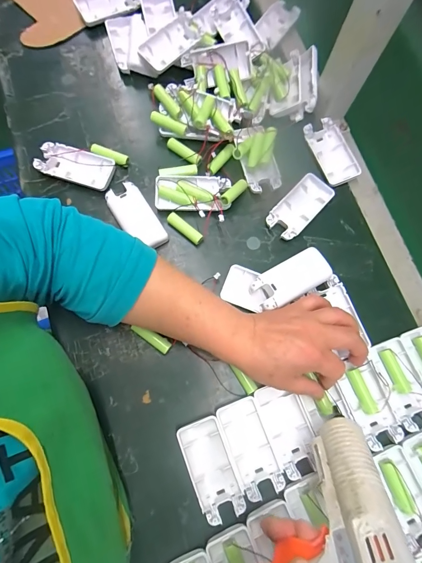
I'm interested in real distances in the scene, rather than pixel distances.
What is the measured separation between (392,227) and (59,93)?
0.49 metres

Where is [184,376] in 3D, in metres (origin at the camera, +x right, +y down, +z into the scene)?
(-0.030, 0.107, 0.350)

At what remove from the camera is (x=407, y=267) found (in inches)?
15.43

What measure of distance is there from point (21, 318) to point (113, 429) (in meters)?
0.16

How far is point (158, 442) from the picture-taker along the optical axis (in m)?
0.33

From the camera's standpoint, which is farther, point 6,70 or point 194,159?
point 6,70

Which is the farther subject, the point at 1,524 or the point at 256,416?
the point at 256,416

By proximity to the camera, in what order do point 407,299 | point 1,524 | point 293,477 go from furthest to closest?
point 407,299 > point 293,477 > point 1,524

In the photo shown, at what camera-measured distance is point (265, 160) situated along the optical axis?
1.277ft

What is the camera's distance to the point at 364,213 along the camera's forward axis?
1.340 feet

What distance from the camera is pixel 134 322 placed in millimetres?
317

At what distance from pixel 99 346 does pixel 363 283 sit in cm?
32.5

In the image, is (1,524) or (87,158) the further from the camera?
(87,158)

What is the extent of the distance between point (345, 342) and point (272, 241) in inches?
5.90

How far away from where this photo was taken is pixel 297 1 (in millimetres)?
1008

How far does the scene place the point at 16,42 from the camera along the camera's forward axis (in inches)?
17.66

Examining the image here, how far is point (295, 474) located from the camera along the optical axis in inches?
12.55

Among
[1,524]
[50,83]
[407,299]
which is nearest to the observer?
[1,524]

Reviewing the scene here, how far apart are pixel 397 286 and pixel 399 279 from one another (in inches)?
0.46

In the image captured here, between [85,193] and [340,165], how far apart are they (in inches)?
13.10

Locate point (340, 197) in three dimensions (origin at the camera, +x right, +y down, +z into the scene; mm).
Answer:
(169, -109, 403)

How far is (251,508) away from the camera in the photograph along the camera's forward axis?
31.9cm

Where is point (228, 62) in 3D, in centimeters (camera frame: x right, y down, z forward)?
(2.3, -29.2, 41.3)
